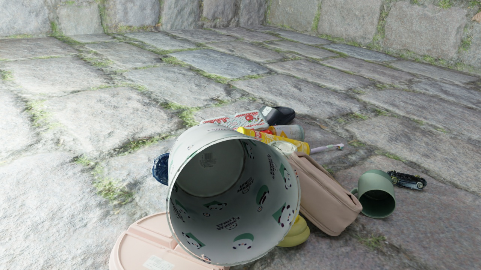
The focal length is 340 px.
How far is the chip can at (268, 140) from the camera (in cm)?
96.6
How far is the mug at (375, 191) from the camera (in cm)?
84.8
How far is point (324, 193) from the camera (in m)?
0.78
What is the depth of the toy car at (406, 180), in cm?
94.8
